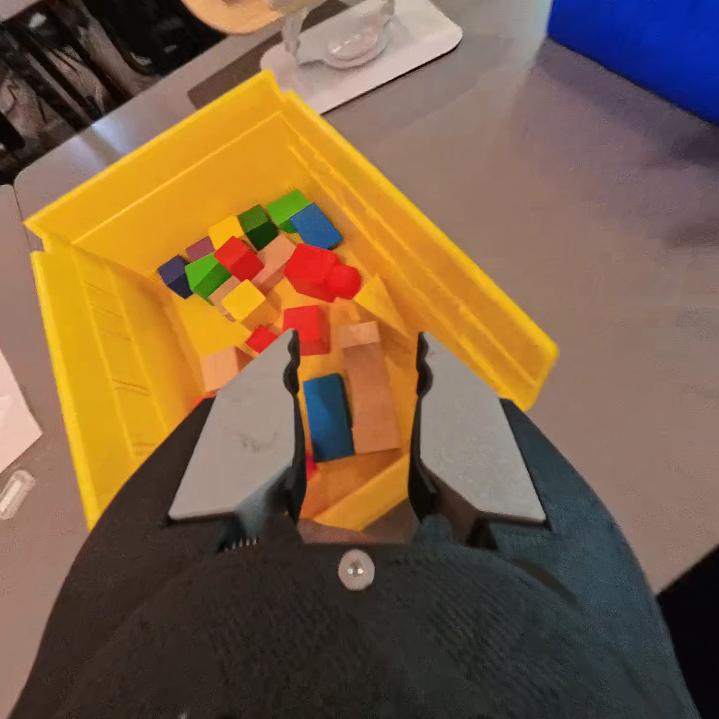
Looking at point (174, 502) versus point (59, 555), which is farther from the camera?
point (59, 555)

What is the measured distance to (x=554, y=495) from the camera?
0.07m

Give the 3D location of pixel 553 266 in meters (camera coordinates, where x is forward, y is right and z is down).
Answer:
(0.243, 0.157, -0.075)

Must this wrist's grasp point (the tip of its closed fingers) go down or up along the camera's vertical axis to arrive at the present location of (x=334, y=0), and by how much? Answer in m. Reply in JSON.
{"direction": "up", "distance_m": 0.494}

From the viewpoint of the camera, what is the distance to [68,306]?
199 mm

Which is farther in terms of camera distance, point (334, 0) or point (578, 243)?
point (334, 0)

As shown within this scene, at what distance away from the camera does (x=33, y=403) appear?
29.4 cm

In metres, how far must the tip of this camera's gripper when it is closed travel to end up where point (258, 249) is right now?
0.20

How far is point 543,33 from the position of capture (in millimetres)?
331

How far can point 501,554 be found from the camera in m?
0.06

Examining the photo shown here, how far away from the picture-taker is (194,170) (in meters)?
0.24

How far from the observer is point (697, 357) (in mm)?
204

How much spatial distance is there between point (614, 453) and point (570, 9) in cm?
41.5

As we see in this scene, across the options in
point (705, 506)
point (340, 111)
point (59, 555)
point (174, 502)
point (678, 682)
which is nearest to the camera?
point (678, 682)

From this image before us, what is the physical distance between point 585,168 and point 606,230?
68 mm

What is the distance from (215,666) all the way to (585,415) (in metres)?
0.24

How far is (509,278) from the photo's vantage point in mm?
247

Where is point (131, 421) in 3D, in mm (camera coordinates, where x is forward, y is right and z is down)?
(185, -140, 38)

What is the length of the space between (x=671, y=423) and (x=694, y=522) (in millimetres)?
57

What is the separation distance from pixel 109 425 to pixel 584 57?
52.6cm

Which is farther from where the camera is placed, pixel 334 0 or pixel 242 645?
pixel 334 0

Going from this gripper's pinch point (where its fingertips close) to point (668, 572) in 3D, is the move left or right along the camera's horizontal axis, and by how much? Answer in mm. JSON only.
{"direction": "right", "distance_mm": 177}

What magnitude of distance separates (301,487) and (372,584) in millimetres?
33

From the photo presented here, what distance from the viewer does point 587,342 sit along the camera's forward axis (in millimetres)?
220

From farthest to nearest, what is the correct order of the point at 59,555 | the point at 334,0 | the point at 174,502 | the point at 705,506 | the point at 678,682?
the point at 334,0, the point at 59,555, the point at 705,506, the point at 174,502, the point at 678,682

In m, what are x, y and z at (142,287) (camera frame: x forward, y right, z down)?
(0.286, -0.206, -0.068)

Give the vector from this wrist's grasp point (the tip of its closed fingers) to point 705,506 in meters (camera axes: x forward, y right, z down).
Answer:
(0.026, 0.206, 0.101)
